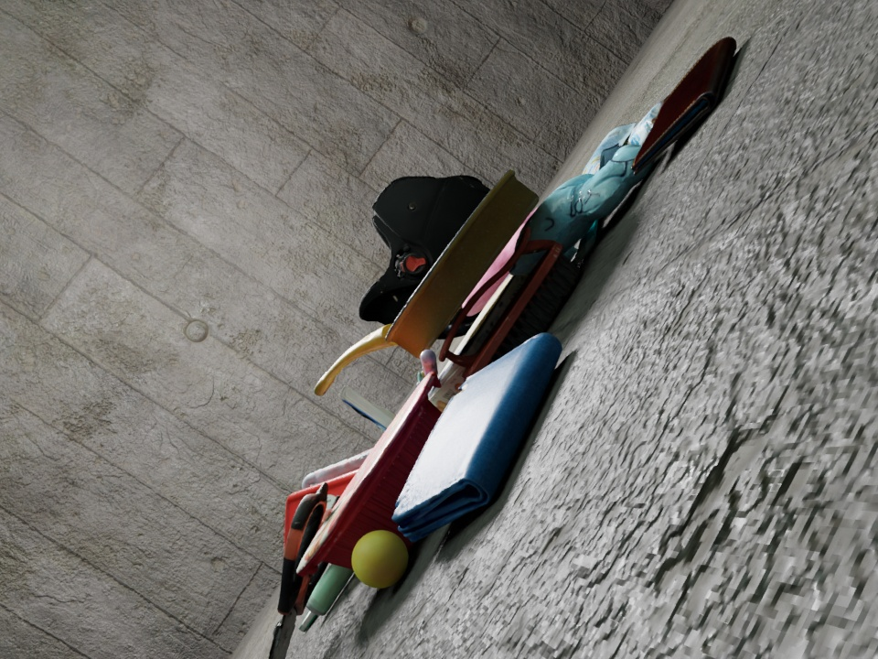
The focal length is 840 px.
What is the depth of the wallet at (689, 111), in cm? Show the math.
Opposite edges: (736, 47), (632, 170)
Actual size parallel to the image plane ≈ 13.5 cm
Size in pixels = sqrt((736 - 632)^2 + (170 - 47)^2) = 161 px
Depth = focal length * actual size / size in pixels = 840 * 13.5 / 161 = 70.4 cm
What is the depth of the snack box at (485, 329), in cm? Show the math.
Opposite edges: (430, 400), (570, 260)
Actual size parallel to the image plane ≈ 21.0 cm
Size in pixels = sqrt((570 - 430)^2 + (400 - 260)^2) = 198 px
Depth = focal length * actual size / size in pixels = 840 * 21.0 / 198 = 89.1 cm
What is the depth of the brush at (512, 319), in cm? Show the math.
Opposite edges: (560, 246), (460, 377)
Actual size parallel to the image plane ≈ 14.5 cm
Size in pixels = sqrt((560 - 460)^2 + (377 - 246)^2) = 165 px
Depth = focal length * actual size / size in pixels = 840 * 14.5 / 165 = 73.8 cm
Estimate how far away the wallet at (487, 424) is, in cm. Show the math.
Opposite edges: (526, 339), (421, 538)
Actual size parallel to the image plane ≈ 14.7 cm
Size in pixels = sqrt((526 - 421)^2 + (538 - 339)^2) = 225 px
Depth = focal length * actual size / size in pixels = 840 * 14.7 / 225 = 54.9 cm
